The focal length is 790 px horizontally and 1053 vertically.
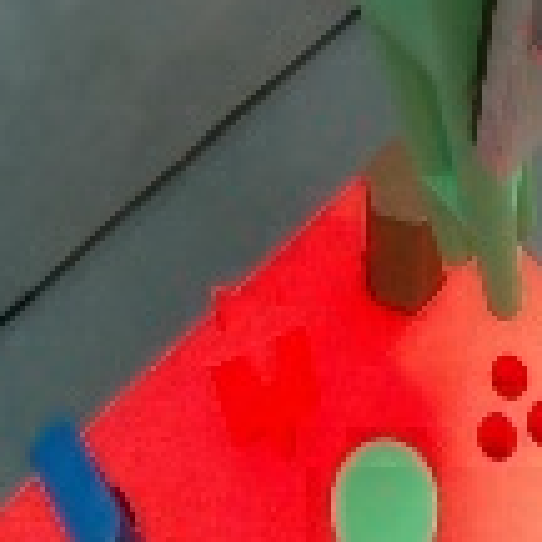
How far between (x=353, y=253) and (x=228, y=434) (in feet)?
0.259

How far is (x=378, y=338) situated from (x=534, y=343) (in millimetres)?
64

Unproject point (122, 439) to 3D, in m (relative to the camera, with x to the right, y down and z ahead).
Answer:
(-0.056, 0.049, 0.321)

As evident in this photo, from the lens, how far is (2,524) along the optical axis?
0.314m

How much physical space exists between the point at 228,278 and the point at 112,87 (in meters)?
0.095

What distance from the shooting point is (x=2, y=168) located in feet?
1.304

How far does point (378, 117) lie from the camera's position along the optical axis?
1.421ft

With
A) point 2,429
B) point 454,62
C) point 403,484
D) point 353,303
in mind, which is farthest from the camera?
point 2,429

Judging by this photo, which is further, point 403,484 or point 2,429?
point 2,429

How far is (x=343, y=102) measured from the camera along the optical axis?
1.442 ft

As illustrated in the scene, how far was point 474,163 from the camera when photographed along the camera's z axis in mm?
151

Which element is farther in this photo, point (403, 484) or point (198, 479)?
point (198, 479)

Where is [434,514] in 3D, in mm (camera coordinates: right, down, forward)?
(51, 56, 243)

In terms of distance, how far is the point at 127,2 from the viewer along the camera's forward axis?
0.409 m

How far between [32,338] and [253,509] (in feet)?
0.506

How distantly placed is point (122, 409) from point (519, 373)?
0.160 metres

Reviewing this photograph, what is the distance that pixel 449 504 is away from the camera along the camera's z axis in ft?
0.963

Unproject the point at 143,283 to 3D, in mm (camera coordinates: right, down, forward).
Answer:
(-63, 4, 408)

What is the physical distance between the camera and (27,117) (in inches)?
15.68

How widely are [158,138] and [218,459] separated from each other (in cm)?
15.9

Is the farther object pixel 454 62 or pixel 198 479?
pixel 198 479

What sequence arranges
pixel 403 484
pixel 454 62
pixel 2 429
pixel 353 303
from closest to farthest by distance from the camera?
pixel 454 62 → pixel 403 484 → pixel 353 303 → pixel 2 429

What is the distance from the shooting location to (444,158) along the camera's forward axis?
190mm
